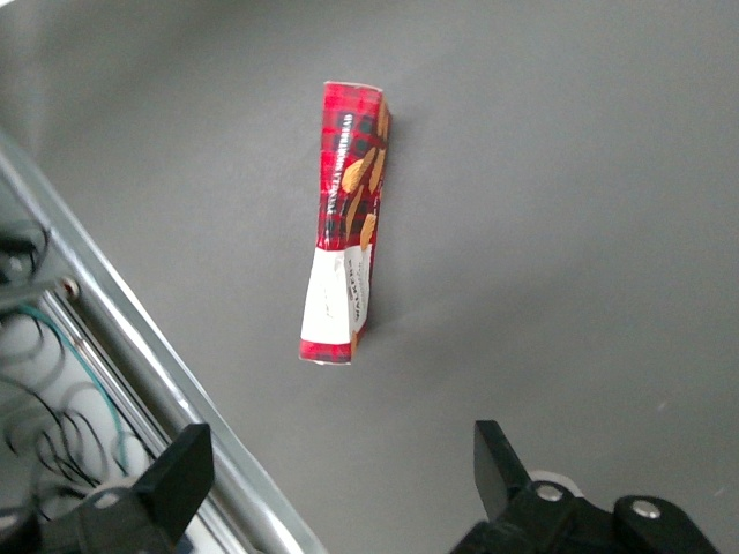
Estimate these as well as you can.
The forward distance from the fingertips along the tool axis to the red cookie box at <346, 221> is 19.9 cm.
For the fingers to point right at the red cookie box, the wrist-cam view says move up.
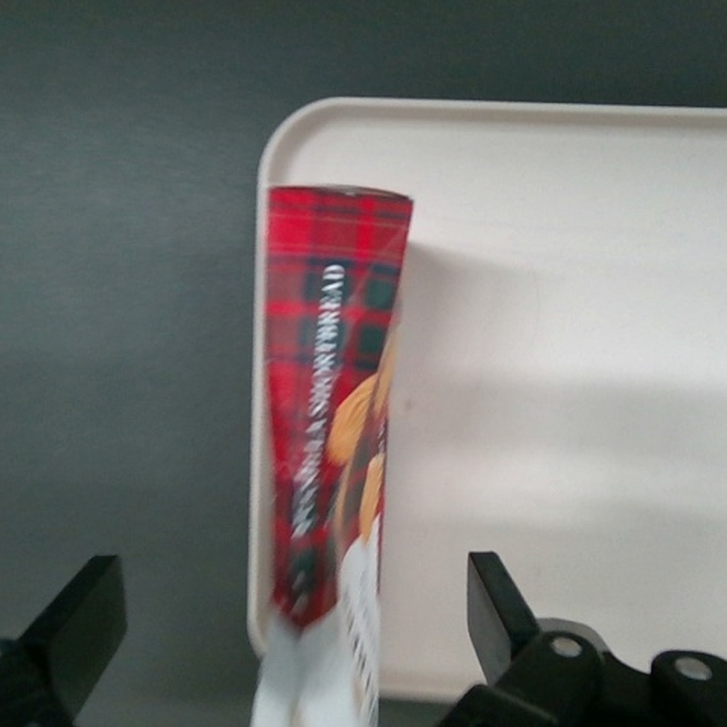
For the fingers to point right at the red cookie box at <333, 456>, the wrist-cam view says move up.
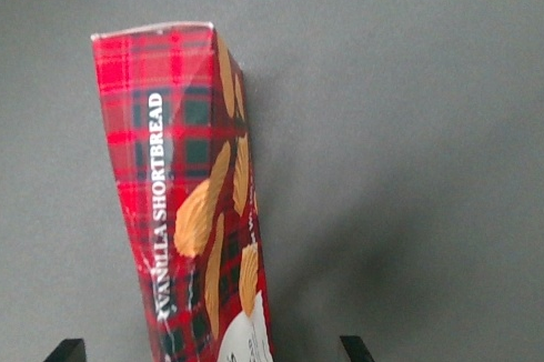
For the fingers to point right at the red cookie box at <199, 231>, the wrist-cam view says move up.
